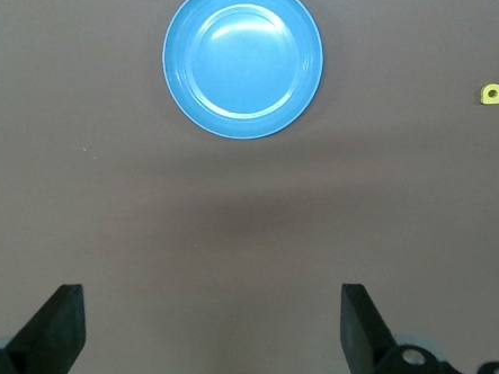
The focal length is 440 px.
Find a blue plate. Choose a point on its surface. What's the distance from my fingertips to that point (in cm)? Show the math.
Where the fingertips would meet: pixel (213, 293), depth: about 16.4 cm
Blue plate: pixel (243, 47), depth: about 55.0 cm
Forward = object depth - fingertip depth = 55.0 - 16.4 = 38.6 cm
Right of the fingertips: about 1.4 cm
Down from the fingertips: about -16.4 cm
Total distance = sqrt(forward^2 + right^2 + down^2) = sqrt(38.6^2 + 1.4^2 + (-16.4)^2) = 42.0 cm
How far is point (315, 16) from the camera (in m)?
0.546
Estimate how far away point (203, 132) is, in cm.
58.0
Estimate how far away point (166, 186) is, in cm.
59.6
